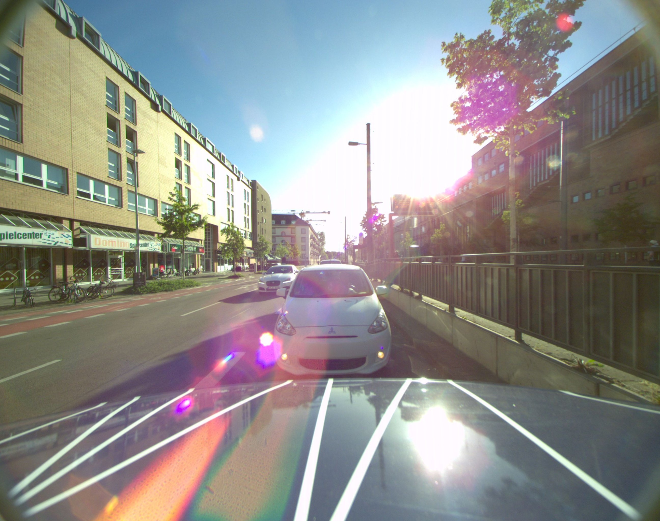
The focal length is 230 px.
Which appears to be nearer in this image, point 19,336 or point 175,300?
point 19,336

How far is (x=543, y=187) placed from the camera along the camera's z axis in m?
31.9

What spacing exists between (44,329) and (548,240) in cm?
4192

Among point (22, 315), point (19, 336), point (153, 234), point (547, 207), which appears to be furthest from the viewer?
point (547, 207)

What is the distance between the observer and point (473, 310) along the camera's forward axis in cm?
325

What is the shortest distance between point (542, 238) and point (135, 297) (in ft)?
138

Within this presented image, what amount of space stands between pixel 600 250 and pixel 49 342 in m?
38.3

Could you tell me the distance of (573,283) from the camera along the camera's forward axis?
1134 centimetres

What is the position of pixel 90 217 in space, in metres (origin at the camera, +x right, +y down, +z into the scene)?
(-17.38, -3.32, 16.75)

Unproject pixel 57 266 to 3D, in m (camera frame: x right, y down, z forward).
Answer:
(-18.02, 0.22, 15.23)

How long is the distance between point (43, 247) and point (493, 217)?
176 ft

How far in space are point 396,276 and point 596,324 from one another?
18.3 feet

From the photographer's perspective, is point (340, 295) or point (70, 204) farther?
point (70, 204)

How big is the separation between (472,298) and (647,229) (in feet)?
91.8

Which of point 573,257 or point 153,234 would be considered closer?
point 153,234

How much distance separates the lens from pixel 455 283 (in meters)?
3.78

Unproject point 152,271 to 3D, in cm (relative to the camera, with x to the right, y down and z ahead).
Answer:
(-1778, 84, 2310)

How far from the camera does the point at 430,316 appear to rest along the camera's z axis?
175 inches

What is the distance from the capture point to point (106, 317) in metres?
8.12

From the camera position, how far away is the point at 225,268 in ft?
129

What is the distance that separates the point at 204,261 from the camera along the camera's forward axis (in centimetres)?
3417

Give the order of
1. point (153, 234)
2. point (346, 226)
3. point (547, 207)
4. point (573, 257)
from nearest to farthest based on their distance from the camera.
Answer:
point (153, 234) → point (573, 257) → point (547, 207) → point (346, 226)

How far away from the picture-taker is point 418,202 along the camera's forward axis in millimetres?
8439
